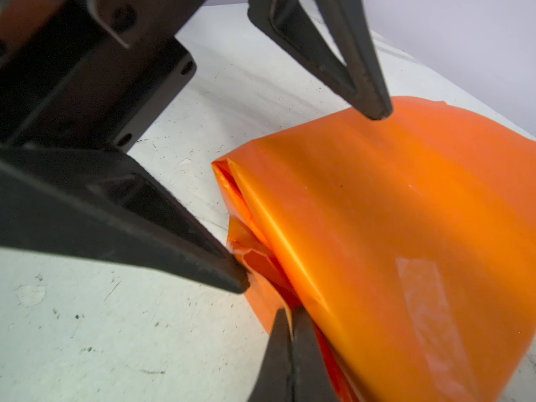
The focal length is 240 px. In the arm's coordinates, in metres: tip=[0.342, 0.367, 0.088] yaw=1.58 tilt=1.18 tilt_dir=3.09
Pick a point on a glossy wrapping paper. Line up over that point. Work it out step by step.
Glossy wrapping paper: at (416, 223)
Where the gripper would land: (291, 321)
Offset right in the picture ≈ 0.060 m
Offset up in the picture ≈ 0.040 m
Picture right, in the arm's axes = (cos(yaw), sin(yaw)) = (cos(1.58), sin(1.58)) = (-0.009, 1.000)
Picture up, in the arm's axes = (-sin(yaw), cos(yaw)) = (-1.000, -0.009)
Move = offset right × picture right + offset up × picture up = 0.060 × (-0.009, 1.000) + 0.040 × (-1.000, -0.009) = (-0.041, 0.060) m
Target = tip + move = (0.342, 0.367) + (-0.041, 0.060) = (0.301, 0.427) m
Distance to move = √((-0.041)² + 0.060²) = 0.073 m
Lined up already (within 0.02 m)? 0.073 ≥ 0.02, so no
